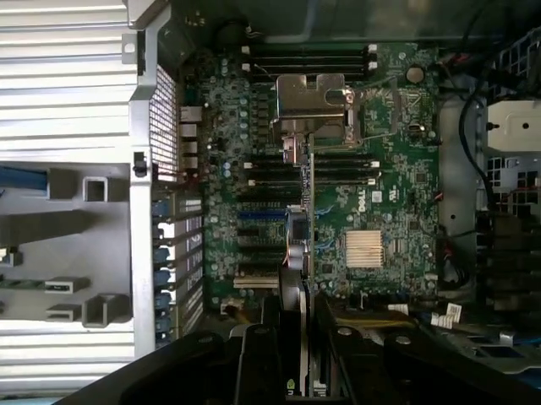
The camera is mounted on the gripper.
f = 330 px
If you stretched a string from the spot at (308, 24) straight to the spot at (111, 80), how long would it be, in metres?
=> About 0.259 metres, straight-line.
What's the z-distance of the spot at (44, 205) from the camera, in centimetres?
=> 42.9 centimetres.
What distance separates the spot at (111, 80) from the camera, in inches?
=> It's roughly 16.8 inches from the lens.
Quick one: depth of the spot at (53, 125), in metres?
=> Estimated at 0.432 metres.
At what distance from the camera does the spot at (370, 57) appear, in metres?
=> The depth is 0.379 metres.
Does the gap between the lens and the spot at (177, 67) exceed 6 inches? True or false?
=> true
